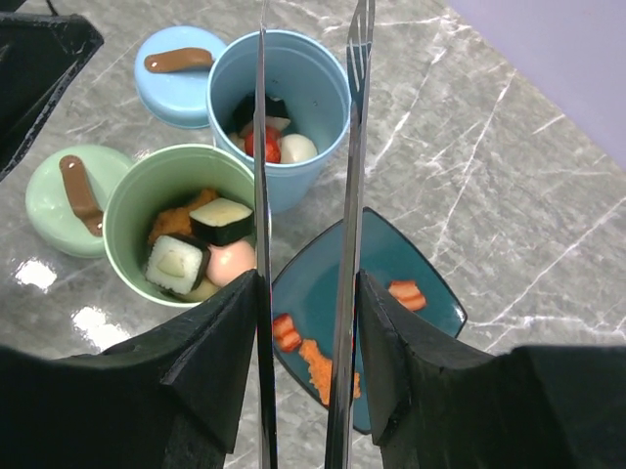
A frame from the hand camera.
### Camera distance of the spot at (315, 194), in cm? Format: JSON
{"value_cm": 43.0}

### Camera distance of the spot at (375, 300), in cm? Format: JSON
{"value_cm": 11.1}

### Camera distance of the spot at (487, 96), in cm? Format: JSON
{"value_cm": 50.2}

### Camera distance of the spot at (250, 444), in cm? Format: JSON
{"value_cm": 37.4}

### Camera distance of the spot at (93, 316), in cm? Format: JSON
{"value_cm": 36.3}

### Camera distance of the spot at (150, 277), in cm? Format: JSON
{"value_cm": 30.1}

